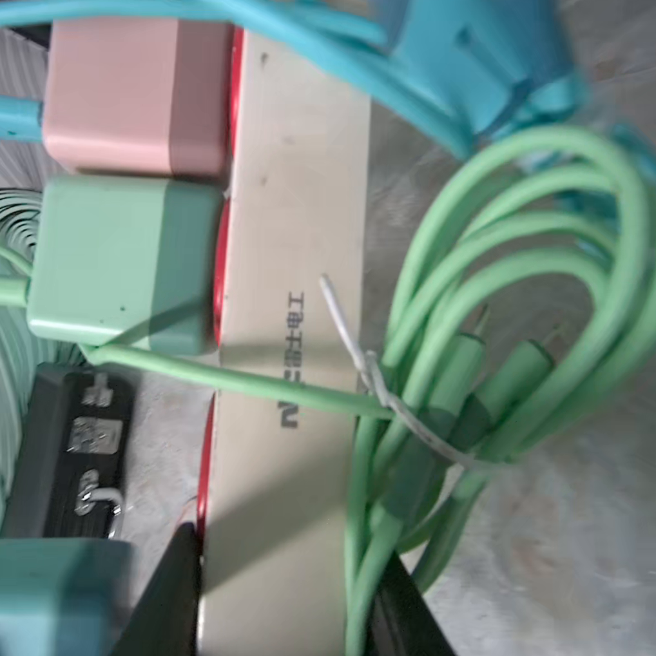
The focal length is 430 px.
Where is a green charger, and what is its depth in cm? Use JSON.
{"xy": [120, 268], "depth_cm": 10.0}
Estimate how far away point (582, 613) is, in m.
0.132
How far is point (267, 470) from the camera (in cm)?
8.2
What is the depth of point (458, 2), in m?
0.062
